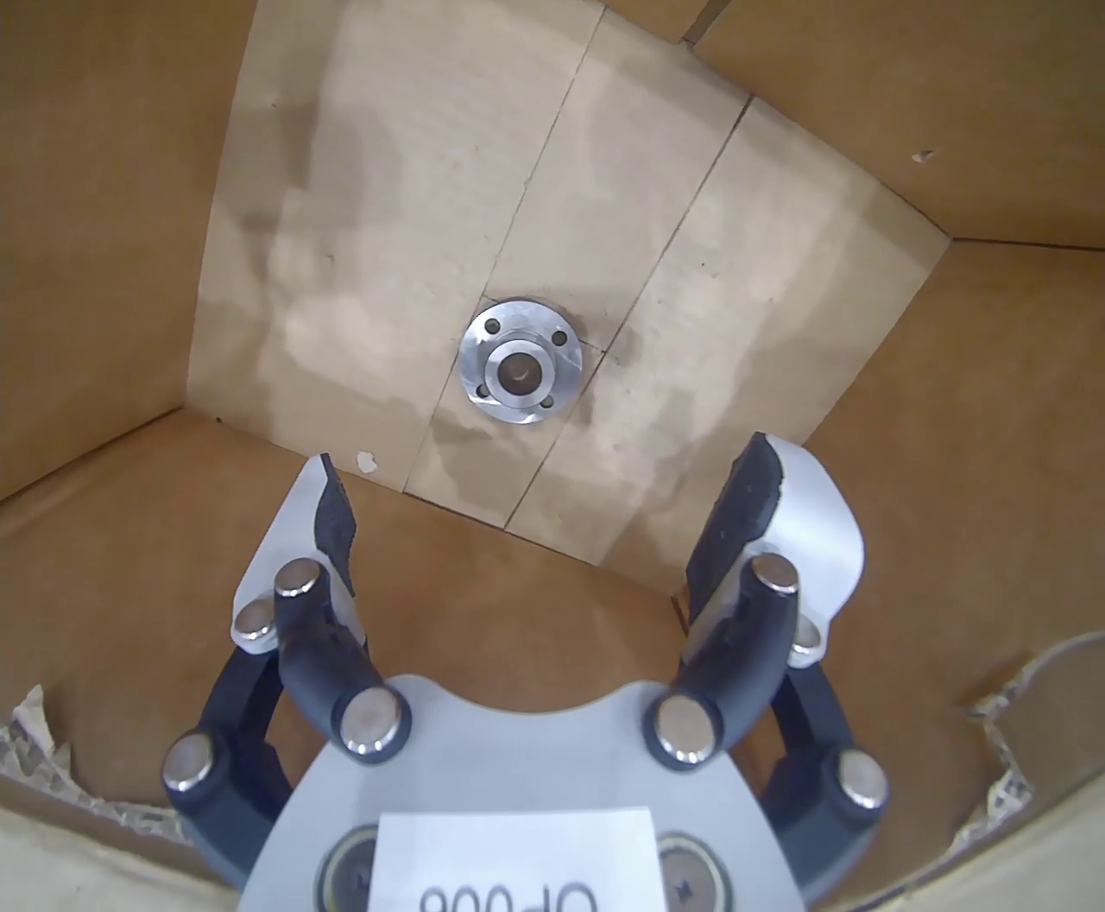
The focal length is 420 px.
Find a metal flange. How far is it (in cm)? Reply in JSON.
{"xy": [520, 374], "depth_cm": 17.9}
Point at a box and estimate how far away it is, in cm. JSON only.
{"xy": [129, 216], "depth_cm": 12.5}
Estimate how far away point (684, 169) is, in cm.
15.4
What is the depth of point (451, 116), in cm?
14.7
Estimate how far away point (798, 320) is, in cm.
17.8
